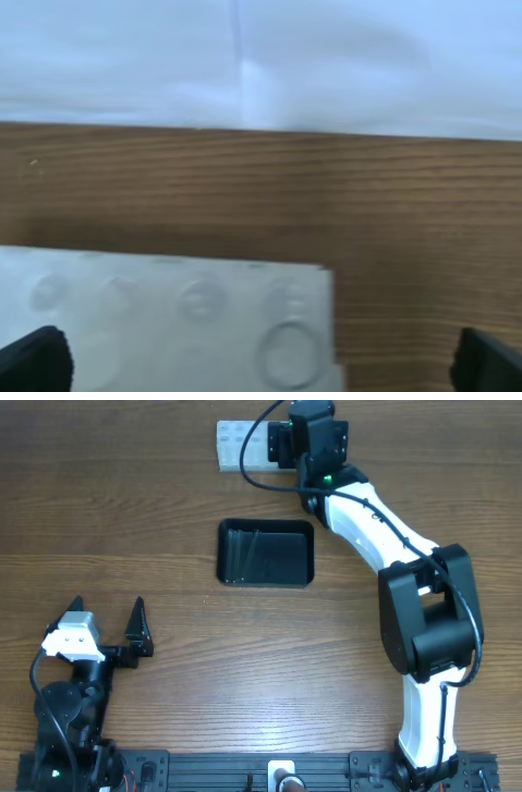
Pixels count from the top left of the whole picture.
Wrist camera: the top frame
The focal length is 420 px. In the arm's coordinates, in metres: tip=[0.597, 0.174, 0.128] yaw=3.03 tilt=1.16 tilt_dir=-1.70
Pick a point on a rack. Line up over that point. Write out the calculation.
Rack: pixel (95, 337)
Spot straight below the gripper: (269, 389)
Gap right in the picture ≈ -0.061 m
Gap up in the picture ≈ 0.014 m
Picture right, in the arm's axes = (cos(yaw), sin(yaw)) = (cos(3.03), sin(3.03)) = (-0.994, 0.111)
Picture up, in the arm's axes = (-sin(yaw), cos(yaw)) = (-0.111, -0.994)
Move = gap right × picture right + gap up × picture up = -0.061 × (-0.994, 0.111) + 0.014 × (-0.111, -0.994) = (0.059, -0.021) m
New position = tip + move = (0.597, 0.174) + (0.059, -0.021) = (0.656, 0.153) m
Length of the move = √(0.059² + (-0.021)²) = 0.063 m
Lined up already (within 0.02 m)? 0.063 ≥ 0.02, so no
